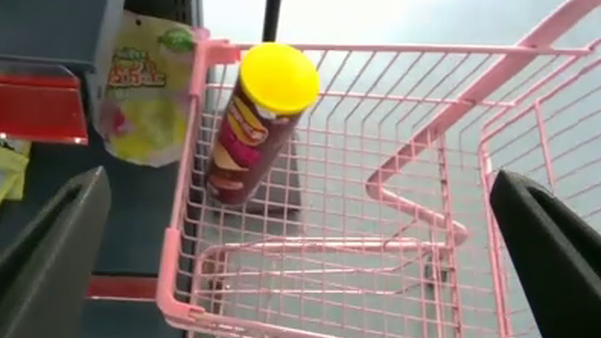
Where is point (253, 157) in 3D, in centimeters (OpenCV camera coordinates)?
(-4.6, -1.0, 48.1)

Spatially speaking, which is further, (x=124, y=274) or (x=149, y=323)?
(x=149, y=323)

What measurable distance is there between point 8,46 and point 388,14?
1527 millimetres

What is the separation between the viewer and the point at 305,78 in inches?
16.95

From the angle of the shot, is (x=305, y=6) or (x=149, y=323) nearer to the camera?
(x=149, y=323)

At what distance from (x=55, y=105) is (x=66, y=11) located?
2.16 inches

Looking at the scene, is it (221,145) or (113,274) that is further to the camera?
(113,274)

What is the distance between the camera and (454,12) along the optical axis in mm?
1716

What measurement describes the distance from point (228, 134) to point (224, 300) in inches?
26.99

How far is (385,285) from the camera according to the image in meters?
1.224

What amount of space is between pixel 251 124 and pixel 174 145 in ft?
0.866

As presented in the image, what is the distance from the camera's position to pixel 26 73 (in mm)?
256

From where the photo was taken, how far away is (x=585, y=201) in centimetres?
139.0

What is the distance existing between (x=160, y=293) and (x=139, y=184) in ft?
1.005

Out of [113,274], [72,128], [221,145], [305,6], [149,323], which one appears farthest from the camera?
[305,6]

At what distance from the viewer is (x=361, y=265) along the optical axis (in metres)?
1.231

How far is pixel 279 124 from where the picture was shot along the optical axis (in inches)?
16.97

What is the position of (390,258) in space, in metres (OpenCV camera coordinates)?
(0.218, 0.222, 1.244)

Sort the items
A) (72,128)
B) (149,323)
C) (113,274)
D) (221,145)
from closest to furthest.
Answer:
1. (72,128)
2. (221,145)
3. (113,274)
4. (149,323)

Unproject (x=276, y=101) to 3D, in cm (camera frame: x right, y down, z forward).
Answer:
(-2.1, -5.4, 41.3)

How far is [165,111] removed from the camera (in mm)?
636

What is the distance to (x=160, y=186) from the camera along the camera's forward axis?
0.688 meters
